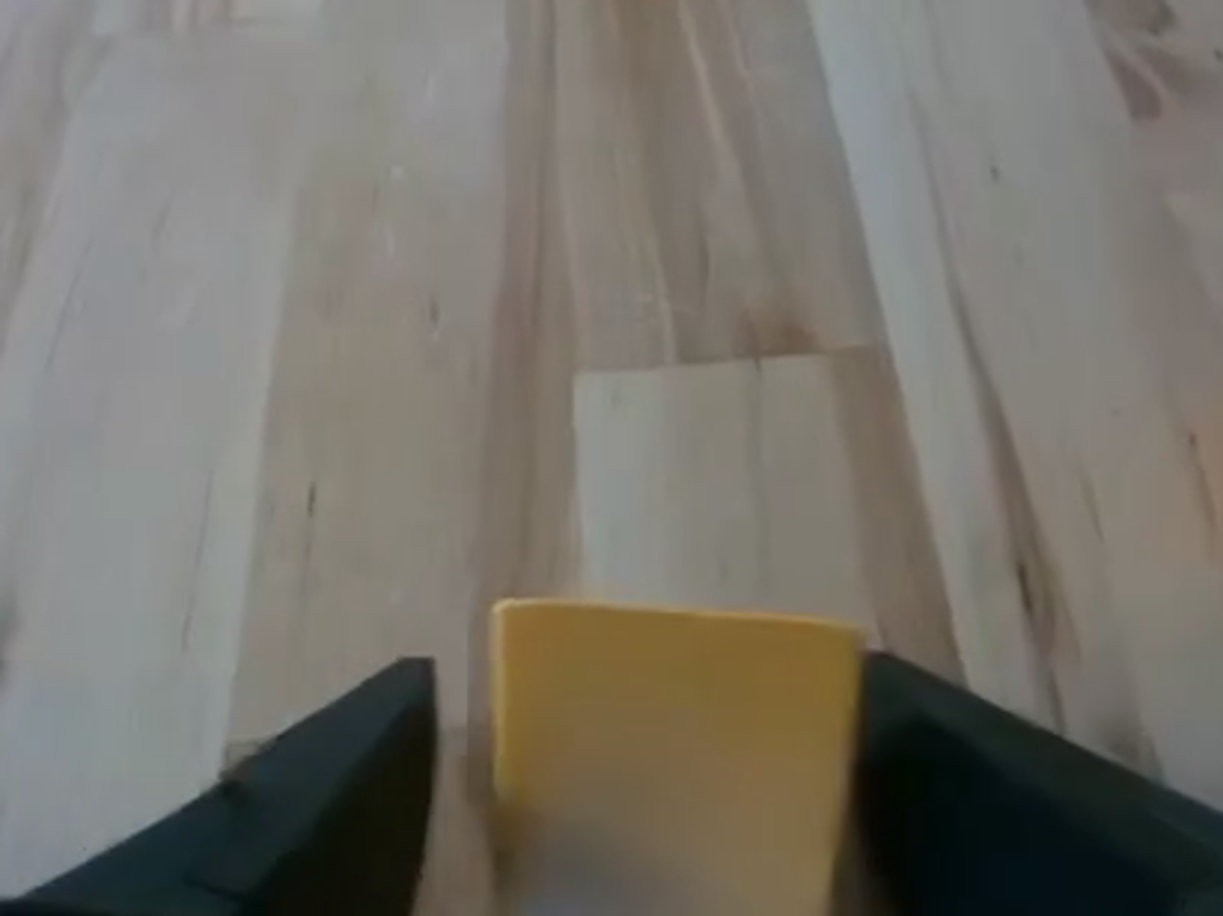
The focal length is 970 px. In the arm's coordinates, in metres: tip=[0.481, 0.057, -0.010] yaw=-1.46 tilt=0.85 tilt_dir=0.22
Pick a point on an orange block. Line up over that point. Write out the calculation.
Orange block: at (673, 798)
Going straight down, the gripper lands at: (658, 706)
Error right in the picture ≈ 0.001 m
Error up in the picture ≈ -0.016 m
Picture right, in the arm's axes = (cos(yaw), sin(yaw)) = (cos(-1.46), sin(-1.46)) = (0.111, -0.994)
Picture up, in the arm's axes = (-sin(yaw), cos(yaw)) = (0.994, 0.111)
Move = error right * picture right + error up * picture up = 0.001 * (0.111, -0.994) + (-0.016) * (0.994, 0.111) = (-0.016, -0.003) m
Goal = tip + move = (0.481, 0.057) + (-0.016, -0.003) = (0.465, 0.054) m
Length of the move = sqrt((-0.016)^2 + (-0.003)^2) = 0.016 m
Lined up already (within 0.02 m)? 0.016 < 0.02, so yes
